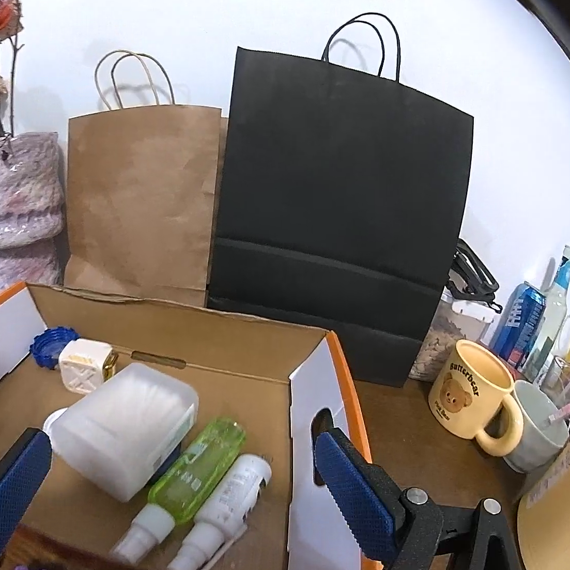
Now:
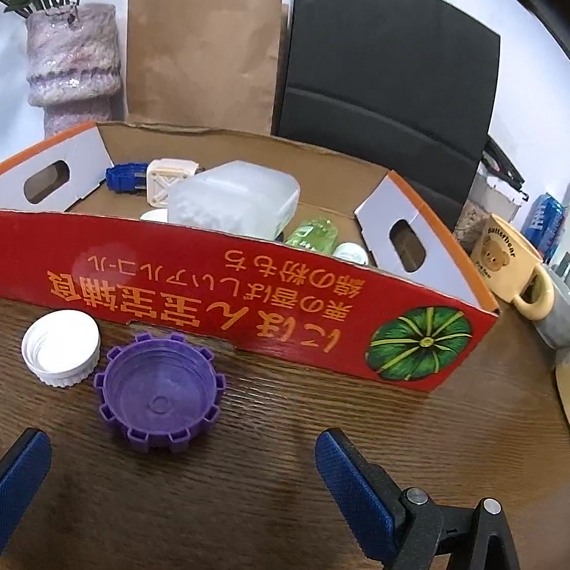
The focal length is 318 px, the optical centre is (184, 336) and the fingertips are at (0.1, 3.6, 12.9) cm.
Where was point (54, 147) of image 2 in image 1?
out of view
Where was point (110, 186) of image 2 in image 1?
[35, 359]
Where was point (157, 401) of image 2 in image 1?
out of view
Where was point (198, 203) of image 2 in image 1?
[76, 442]
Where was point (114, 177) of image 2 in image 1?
[37, 354]
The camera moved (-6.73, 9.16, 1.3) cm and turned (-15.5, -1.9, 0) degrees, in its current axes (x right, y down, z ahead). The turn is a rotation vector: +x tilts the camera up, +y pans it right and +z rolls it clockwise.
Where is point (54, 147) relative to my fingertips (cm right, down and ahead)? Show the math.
Match in image 1: out of view, so can't triangulate
Depth by eye ≈ 23.2 cm
Right of the camera ≈ -11.7 cm
Down from the camera ≈ -17.0 cm
From the fingertips = (right, down, depth) - fingertips = (-11.7, -17.0, 23.2) - (0.1, 3.6, 12.9) = (-11.8, -20.6, 10.3) cm
Between the fingers? no
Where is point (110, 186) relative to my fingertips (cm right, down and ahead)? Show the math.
Match in image 1: (35, 359)
Lens distortion: too large to triangulate
Depth by eye ≈ 28.9 cm
Right of the camera ≈ -7.4 cm
Down from the camera ≈ -15.1 cm
From the fingertips = (right, down, depth) - fingertips = (-7.4, -15.1, 28.9) - (0.1, 3.6, 12.9) = (-7.5, -18.7, 16.0) cm
Between the fingers? no
